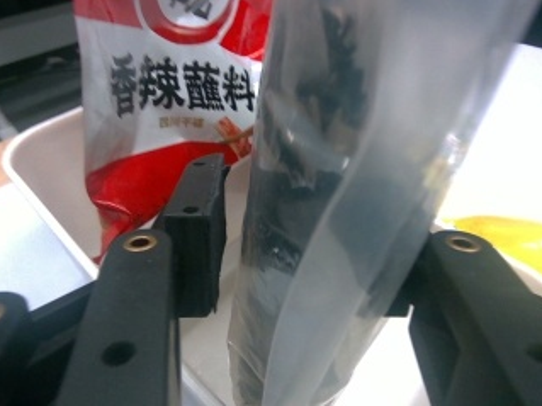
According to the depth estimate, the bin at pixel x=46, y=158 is 17.8 cm from the camera.
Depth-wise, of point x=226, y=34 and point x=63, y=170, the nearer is point x=63, y=170.
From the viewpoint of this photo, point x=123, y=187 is 16.6 cm away.
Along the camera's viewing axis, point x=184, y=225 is 8.0 cm out.
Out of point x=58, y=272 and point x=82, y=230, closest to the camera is point x=82, y=230.
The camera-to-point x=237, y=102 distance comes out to 22.5 cm.
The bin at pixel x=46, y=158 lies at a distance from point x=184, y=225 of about 13.7 cm.
